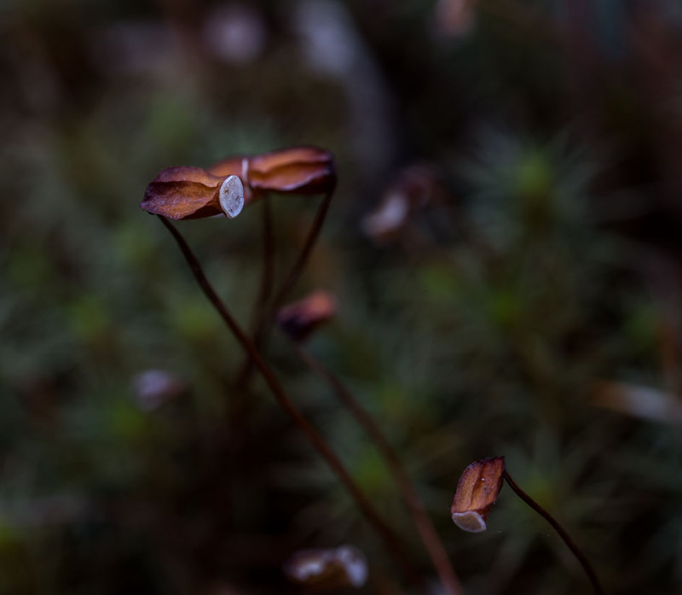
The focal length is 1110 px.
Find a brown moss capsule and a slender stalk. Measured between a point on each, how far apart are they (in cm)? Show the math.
Brown moss capsule: pixel (283, 171), depth ≈ 5.1 cm
Slender stalk: pixel (291, 410), depth ≈ 5.3 cm
Gap across the image ≈ 1.1 cm
Depth gap = 5.3 - 5.1 = 0.2 cm
Distance = √(gap across the image² + depth gap²) = √(1.1² + 0.2²) = 1.1 cm
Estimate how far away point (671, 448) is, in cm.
6.3
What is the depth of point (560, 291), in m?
0.071
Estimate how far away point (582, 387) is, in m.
0.067
